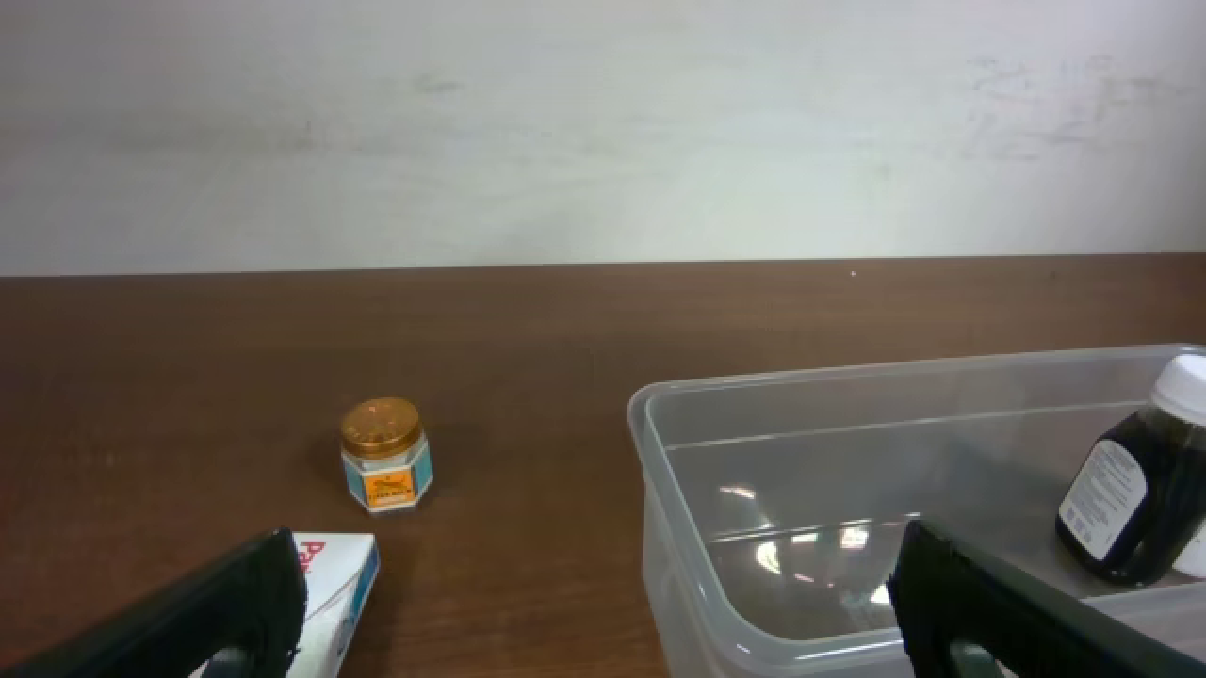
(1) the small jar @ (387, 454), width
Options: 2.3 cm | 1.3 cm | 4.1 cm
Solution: 4.1 cm
